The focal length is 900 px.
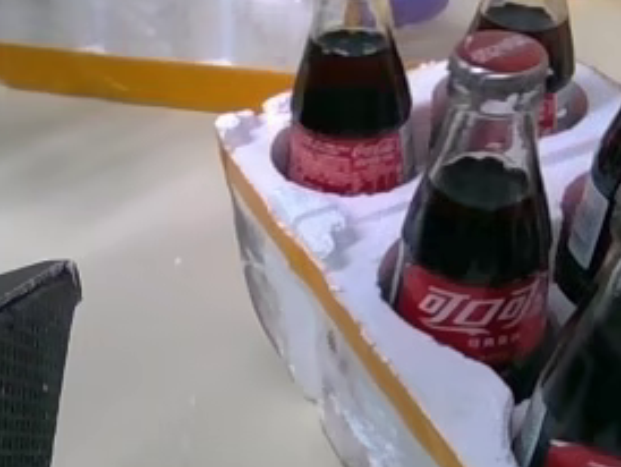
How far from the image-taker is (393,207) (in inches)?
13.12

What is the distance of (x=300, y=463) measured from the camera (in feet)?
1.17

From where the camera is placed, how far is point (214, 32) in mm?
528

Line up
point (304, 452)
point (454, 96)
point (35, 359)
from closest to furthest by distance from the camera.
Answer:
point (35, 359) → point (454, 96) → point (304, 452)

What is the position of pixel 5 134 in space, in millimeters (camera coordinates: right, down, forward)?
(-194, -63, 556)

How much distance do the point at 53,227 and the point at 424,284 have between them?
0.888ft

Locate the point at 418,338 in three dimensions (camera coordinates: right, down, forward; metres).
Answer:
(0.033, 0.033, 0.280)

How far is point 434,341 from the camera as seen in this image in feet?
0.92

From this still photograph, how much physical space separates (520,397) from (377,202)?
0.09 m

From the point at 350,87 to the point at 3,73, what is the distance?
13.65 inches

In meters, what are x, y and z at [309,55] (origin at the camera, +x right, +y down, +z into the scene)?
(-0.001, -0.066, 0.331)

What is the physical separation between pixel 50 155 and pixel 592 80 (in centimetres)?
31.7

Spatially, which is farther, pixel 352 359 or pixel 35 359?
pixel 352 359

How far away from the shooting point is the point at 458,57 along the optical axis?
0.25m

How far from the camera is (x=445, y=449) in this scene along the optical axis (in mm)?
251

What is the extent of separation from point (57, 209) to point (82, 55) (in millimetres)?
123

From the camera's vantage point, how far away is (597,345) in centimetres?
21.7

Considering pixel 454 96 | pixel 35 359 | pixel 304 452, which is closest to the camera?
pixel 35 359

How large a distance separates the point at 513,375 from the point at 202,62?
1.071 feet

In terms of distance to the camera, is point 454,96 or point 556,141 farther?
point 556,141

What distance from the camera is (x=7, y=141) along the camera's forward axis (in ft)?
1.81

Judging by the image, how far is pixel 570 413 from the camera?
0.22 m
